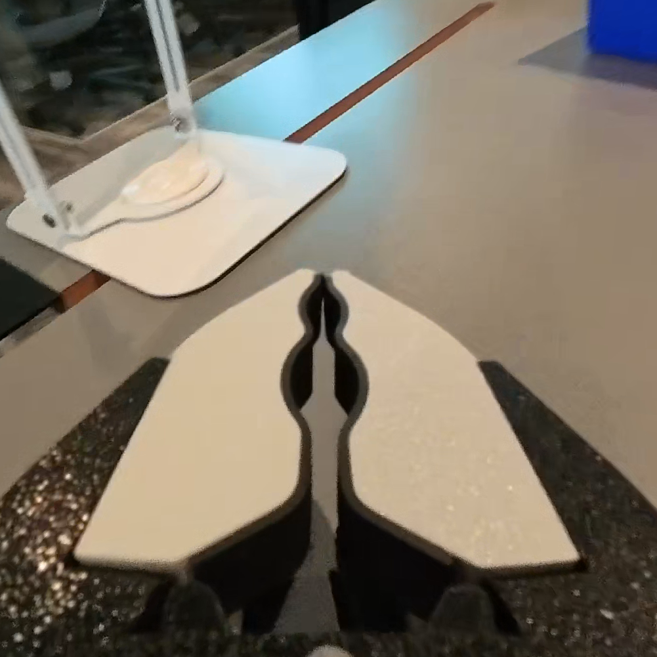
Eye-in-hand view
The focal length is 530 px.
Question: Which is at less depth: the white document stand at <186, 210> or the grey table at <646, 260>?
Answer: the grey table

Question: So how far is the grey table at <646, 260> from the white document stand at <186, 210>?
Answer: 266 millimetres

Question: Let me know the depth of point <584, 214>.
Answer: 273 millimetres

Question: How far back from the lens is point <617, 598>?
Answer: 61 millimetres

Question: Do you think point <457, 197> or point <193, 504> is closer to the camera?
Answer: point <193, 504>

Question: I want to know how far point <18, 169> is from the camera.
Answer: 305 millimetres

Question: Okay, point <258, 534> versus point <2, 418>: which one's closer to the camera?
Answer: point <258, 534>

